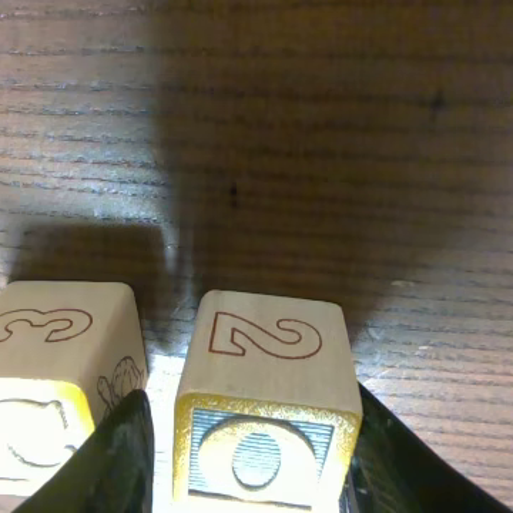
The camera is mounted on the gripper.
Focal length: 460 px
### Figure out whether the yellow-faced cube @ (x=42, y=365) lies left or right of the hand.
Easy: left.

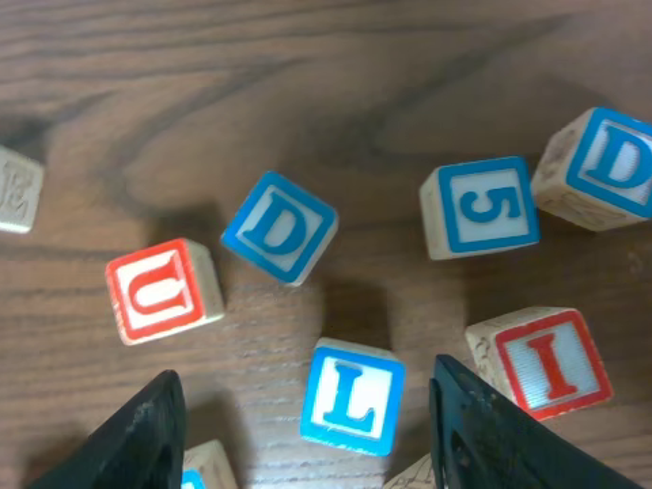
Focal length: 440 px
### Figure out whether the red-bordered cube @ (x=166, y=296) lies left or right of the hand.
Easy: left.

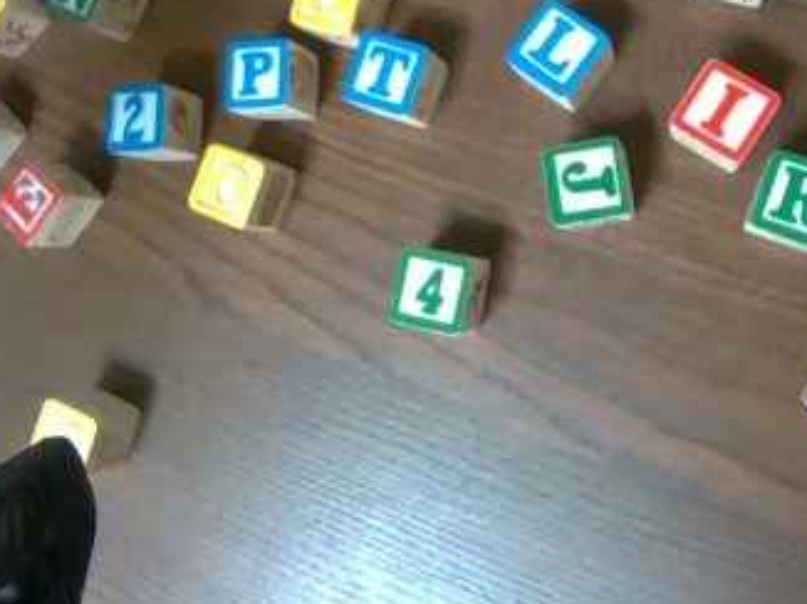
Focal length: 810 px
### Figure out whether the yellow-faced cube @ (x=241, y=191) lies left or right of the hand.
Easy: left.

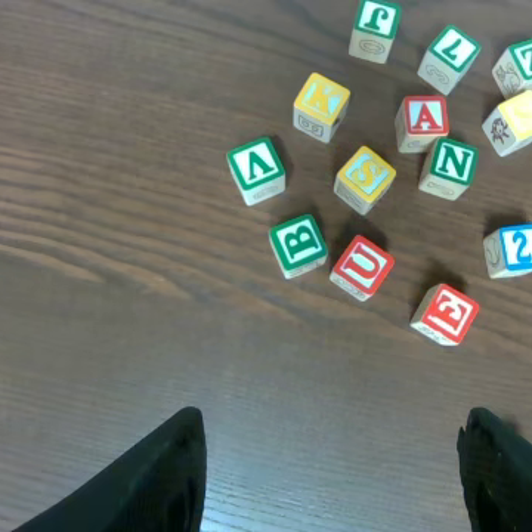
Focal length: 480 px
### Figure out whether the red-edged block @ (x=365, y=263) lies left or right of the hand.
Easy: right.

